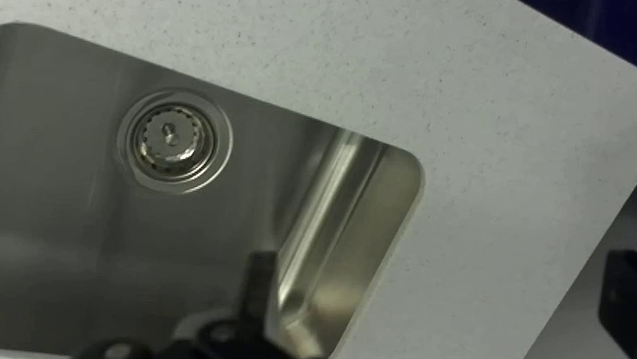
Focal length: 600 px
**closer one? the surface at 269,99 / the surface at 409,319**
The surface at 269,99 is in front.

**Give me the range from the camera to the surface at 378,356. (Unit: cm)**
Roughly 62.6cm.

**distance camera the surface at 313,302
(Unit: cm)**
70.3cm.

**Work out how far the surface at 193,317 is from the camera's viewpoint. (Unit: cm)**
Depth: 68.0cm.

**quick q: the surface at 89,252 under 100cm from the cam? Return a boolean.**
true

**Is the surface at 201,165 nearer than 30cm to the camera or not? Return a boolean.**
false

